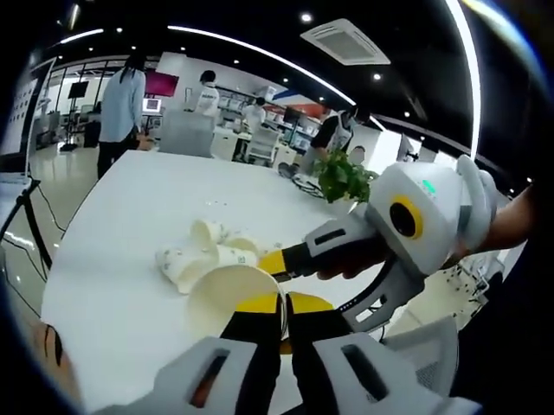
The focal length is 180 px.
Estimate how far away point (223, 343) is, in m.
0.054
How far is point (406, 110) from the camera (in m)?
3.443
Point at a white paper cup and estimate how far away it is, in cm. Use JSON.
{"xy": [209, 233], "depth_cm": 37.4}
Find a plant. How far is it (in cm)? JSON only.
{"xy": [343, 179], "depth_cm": 79.1}
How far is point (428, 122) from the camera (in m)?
3.286
